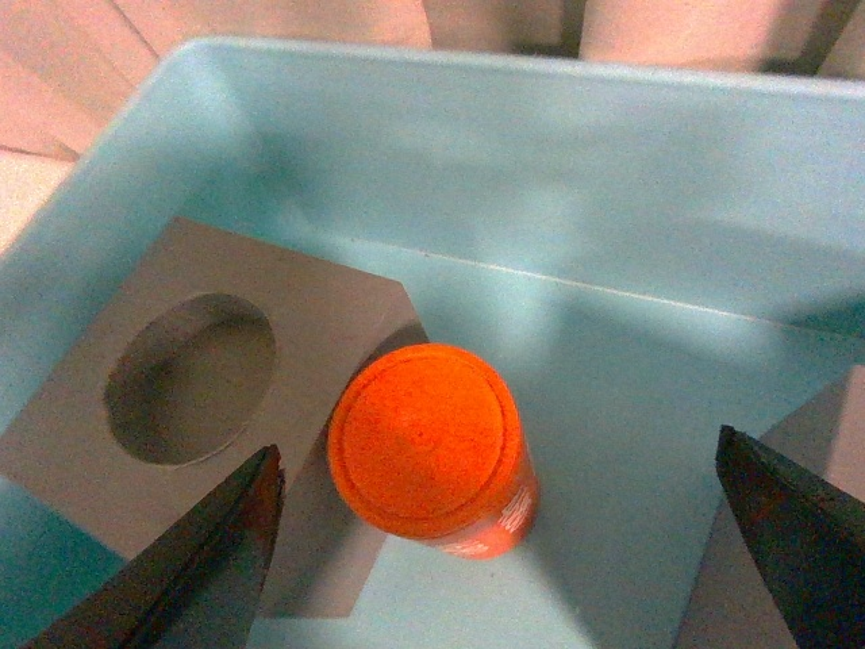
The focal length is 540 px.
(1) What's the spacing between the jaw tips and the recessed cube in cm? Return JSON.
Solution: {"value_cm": 9.7}
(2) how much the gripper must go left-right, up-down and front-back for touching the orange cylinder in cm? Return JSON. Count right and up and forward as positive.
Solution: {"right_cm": -0.9, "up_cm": -1.7, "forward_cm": 1.8}
